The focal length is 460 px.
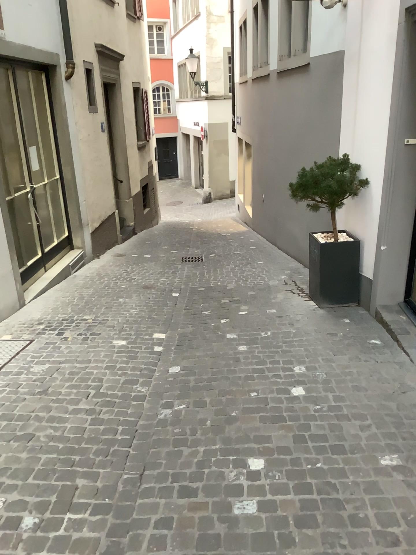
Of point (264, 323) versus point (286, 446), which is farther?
point (264, 323)

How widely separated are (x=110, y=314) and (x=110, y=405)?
1.86 m

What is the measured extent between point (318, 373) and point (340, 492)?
1.25 metres

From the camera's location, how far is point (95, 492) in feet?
7.28

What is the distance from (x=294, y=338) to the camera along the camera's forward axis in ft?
13.1

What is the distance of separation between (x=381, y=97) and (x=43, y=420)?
3.60 m

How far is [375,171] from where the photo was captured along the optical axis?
4.05m

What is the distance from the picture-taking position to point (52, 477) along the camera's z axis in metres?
2.32

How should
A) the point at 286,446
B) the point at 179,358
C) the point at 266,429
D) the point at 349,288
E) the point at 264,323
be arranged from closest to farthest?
the point at 286,446 → the point at 266,429 → the point at 179,358 → the point at 264,323 → the point at 349,288

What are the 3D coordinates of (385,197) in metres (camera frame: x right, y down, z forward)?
(1.53, -0.68, 3.99)

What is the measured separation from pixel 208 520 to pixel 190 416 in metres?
0.87

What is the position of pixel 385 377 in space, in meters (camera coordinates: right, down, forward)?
(1.22, 0.70, 3.19)

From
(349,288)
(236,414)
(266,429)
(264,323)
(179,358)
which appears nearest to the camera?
(266,429)

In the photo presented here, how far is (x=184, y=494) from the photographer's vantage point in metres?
2.18

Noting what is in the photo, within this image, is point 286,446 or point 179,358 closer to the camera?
point 286,446

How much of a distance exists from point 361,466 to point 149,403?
1.37 meters

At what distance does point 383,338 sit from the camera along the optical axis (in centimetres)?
387

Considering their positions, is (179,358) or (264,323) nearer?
(179,358)

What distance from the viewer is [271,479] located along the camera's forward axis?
2.24m

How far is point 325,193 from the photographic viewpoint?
4.52 m

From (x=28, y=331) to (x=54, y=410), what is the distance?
1572mm

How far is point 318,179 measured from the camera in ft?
15.2

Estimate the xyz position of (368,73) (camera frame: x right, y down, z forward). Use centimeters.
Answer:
(148, -188, 430)
